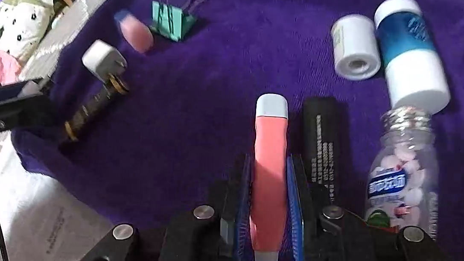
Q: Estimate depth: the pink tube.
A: Approx. 113 mm
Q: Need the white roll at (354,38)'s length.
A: Approx. 42 mm
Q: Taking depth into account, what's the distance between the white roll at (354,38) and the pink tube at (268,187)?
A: Approx. 99 mm
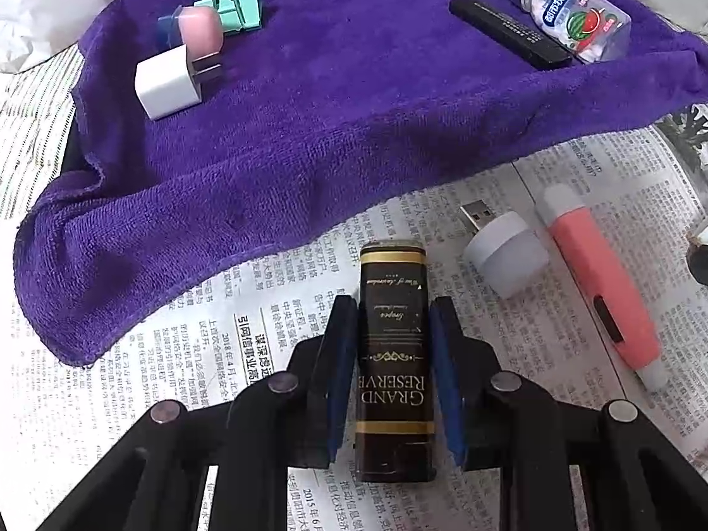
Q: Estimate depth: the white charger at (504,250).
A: Approx. 119 mm
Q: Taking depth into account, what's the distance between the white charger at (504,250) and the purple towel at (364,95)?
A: Approx. 100 mm
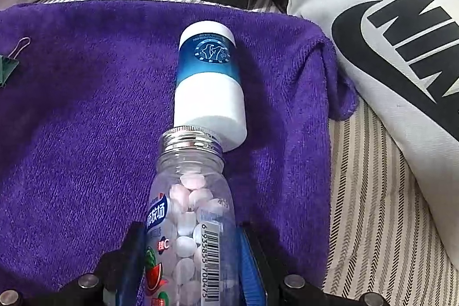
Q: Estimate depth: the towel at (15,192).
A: Approx. 137 mm
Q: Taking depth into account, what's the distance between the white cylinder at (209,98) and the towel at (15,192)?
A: Approx. 124 mm
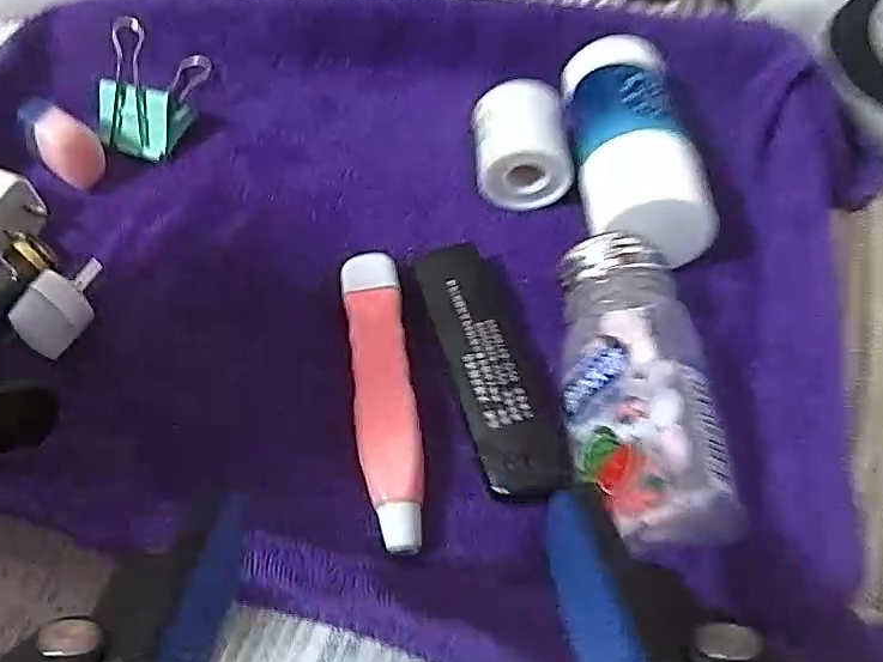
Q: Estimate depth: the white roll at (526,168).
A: Approx. 230 mm
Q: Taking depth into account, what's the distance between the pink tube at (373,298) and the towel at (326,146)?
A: Approx. 82 mm
